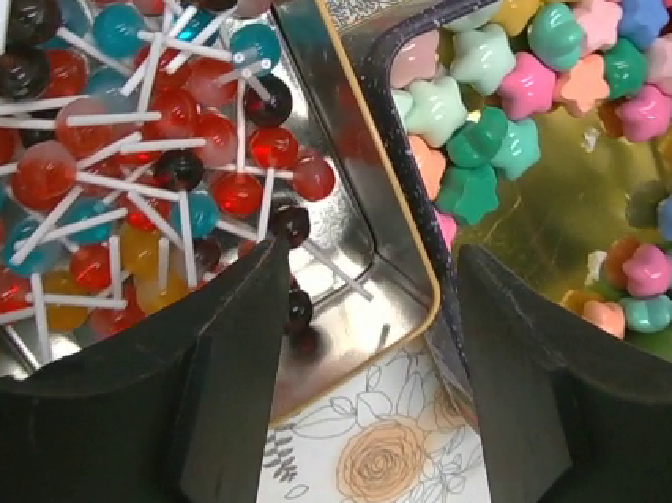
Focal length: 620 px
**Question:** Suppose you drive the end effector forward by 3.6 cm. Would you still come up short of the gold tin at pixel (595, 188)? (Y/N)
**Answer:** Y

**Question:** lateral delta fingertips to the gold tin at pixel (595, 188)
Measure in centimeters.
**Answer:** 9.2 cm right.

